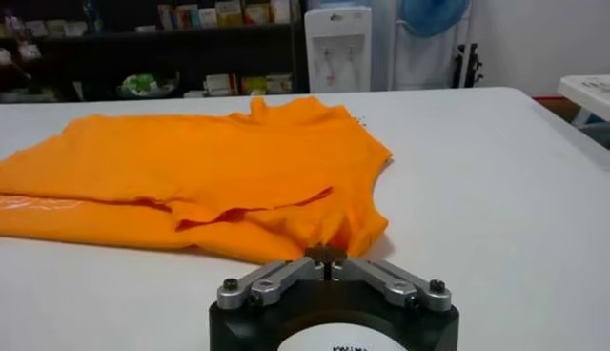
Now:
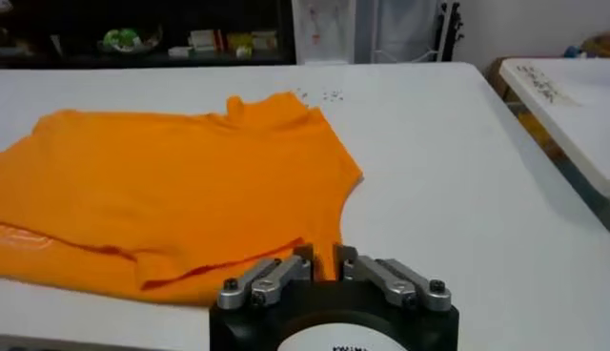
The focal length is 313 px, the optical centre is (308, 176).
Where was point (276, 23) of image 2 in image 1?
[291, 68]
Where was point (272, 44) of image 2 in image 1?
[286, 86]
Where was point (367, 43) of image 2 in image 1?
[383, 84]
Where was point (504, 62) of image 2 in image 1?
[563, 79]
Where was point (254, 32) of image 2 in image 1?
[269, 76]
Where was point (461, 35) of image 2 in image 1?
[480, 76]
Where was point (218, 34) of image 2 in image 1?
[233, 78]
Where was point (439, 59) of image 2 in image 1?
hidden
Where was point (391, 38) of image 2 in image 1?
[406, 80]
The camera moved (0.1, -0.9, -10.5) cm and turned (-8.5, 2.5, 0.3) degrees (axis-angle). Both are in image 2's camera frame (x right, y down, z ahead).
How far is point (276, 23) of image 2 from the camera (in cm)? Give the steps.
Match in image 1: (291, 68)
Lens distortion: small
Without the rotation = (291, 68) rotated by (8.5, -2.5, -0.3) degrees = (275, 12)
Shift in y = 12 - 23 = -11 px
Pixels from centre = 12 - 176 = -164 px
Depth = (focal length * move down - pixels from centre * move ahead) / shift = (313 * (-0.9) - (-164) * (-10.5)) / (-11) = (-281.7 - 1722) / (-11) = -2003.7 / (-11) = 182.2 cm
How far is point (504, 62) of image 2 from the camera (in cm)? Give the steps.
Match in image 1: (563, 79)
Lens distortion: small
Without the rotation = (563, 79) rotated by (8.5, -2.5, -0.3) degrees = (554, 28)
Shift in x = 554 - 504 = 50 px
Pixels from centre = 554 - 308 = 246 px
Depth = (focal length * move right - pixels from centre * move ahead) / shift = (313 * 0.1 - 246 * (-10.5)) / 50 = (31.3 - (-2583)) / 50 = 2614.3 / 50 = 52.3 cm
